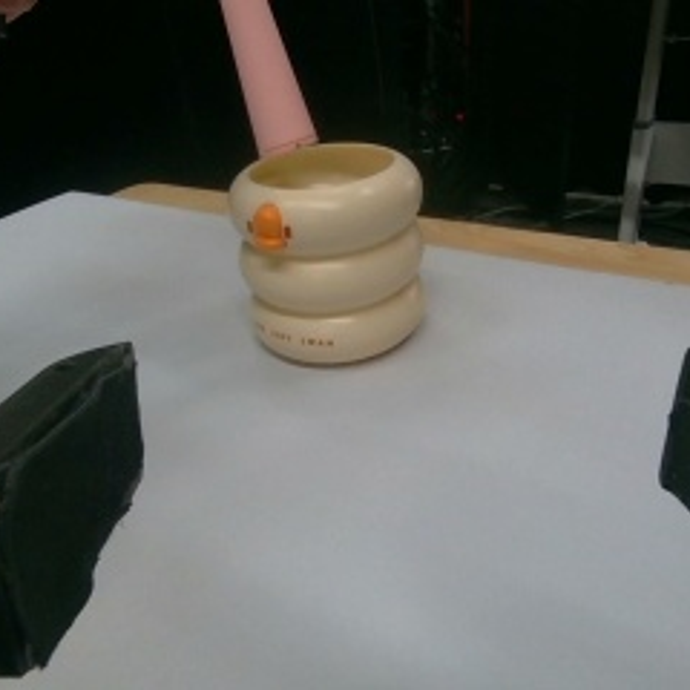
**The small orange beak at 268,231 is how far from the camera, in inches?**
11.7 in

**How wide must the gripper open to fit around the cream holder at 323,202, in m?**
0.095 m

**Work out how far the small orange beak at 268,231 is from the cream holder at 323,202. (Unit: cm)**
2.9 cm

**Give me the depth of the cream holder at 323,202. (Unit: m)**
0.293 m

